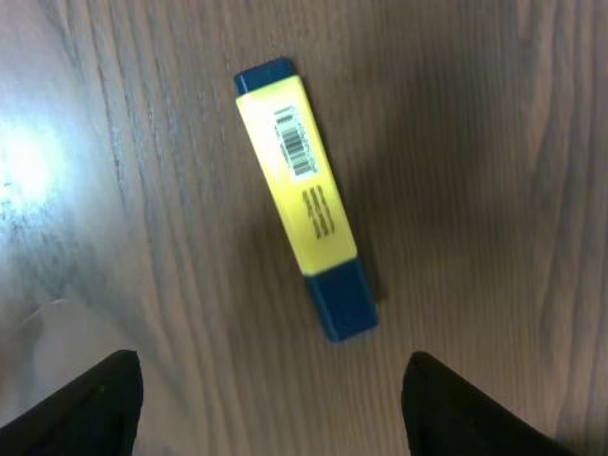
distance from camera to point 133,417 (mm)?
90 millimetres
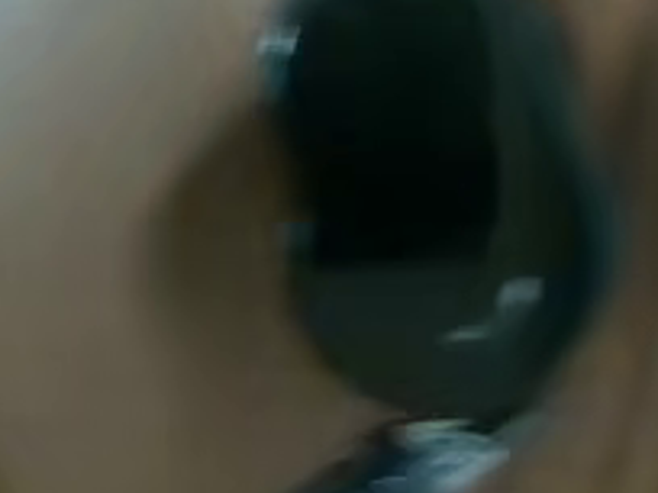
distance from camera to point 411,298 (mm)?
148 millimetres
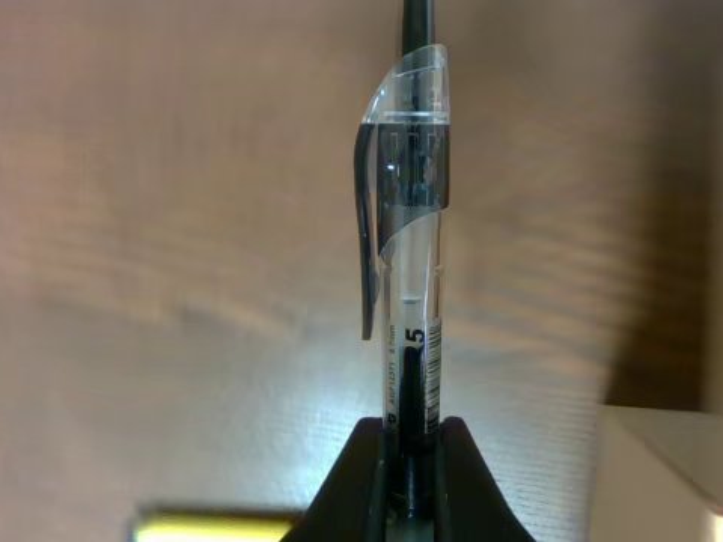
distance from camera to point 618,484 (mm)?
218 millimetres
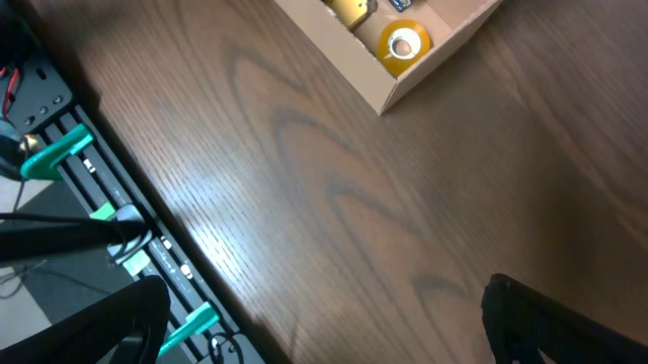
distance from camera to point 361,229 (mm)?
357 millimetres
